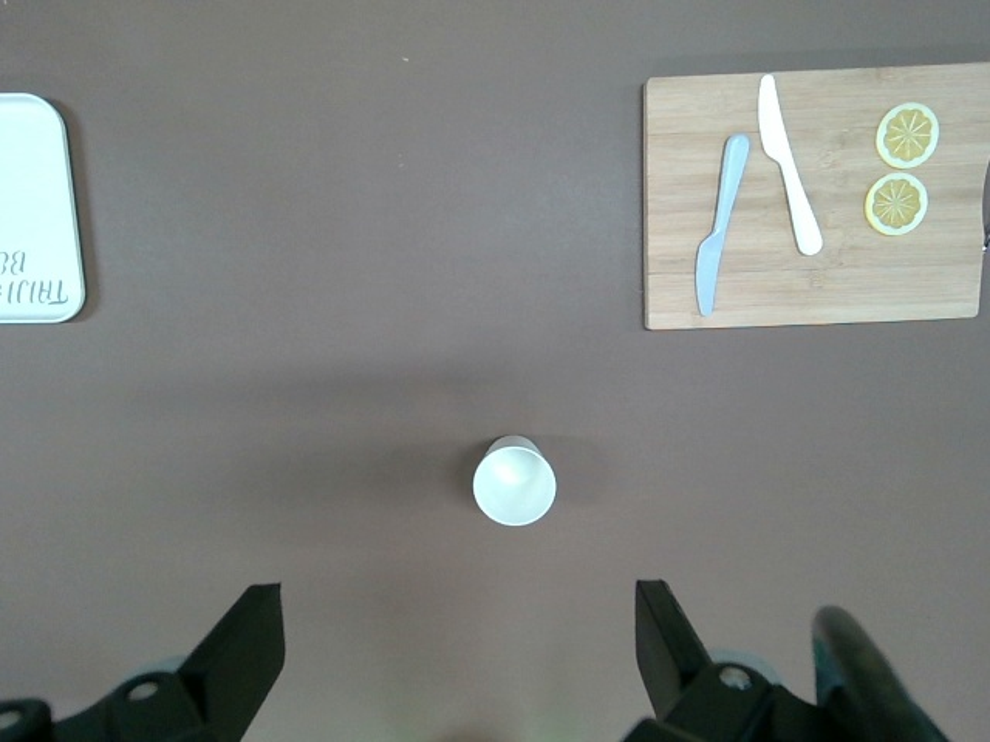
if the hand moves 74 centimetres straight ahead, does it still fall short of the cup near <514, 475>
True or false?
False.
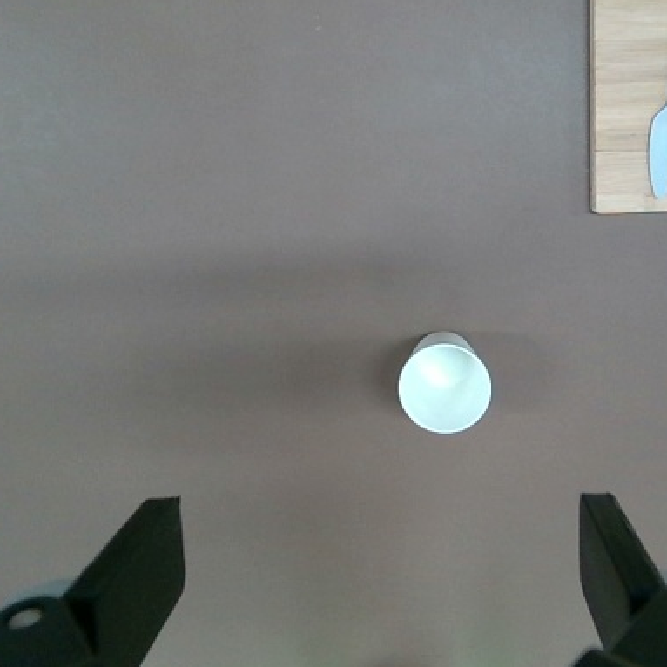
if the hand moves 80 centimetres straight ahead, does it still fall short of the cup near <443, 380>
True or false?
False.
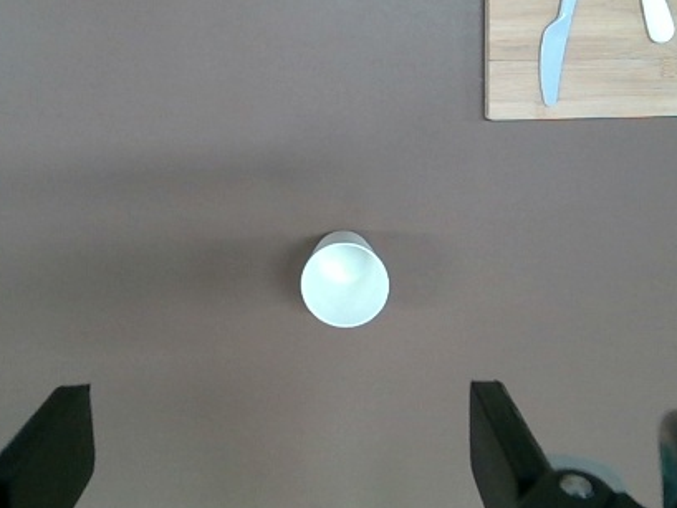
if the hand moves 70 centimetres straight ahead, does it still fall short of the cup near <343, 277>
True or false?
False.
